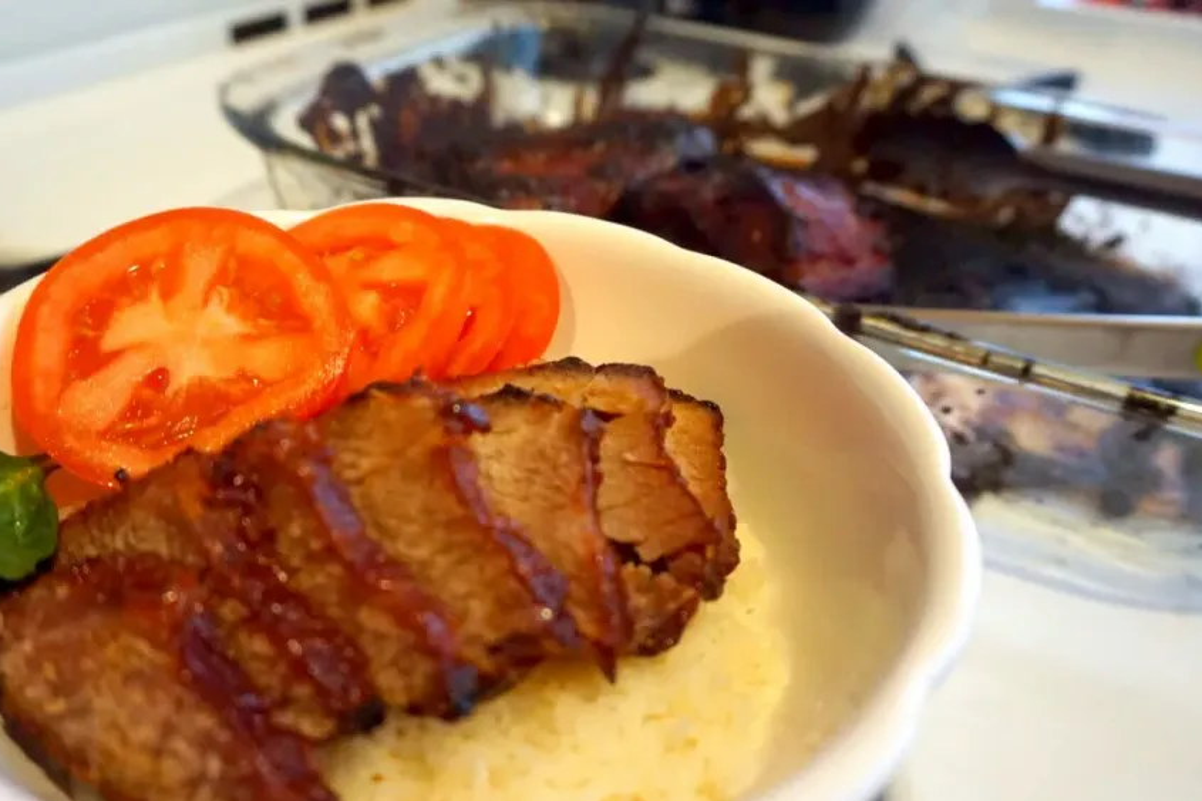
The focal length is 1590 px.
1. Check the length of the tomato slice at <174, 342>. In millimetres, please. Number only.
65
2. Of the tomato slice at <174, 342> and the char siu slice at <151, 710>, which one is farther from the camera?
tomato slice
3. For this image, determine the depth of the sliced barbecue pork at <352, 588>. In millimetres, please. Number only.
252
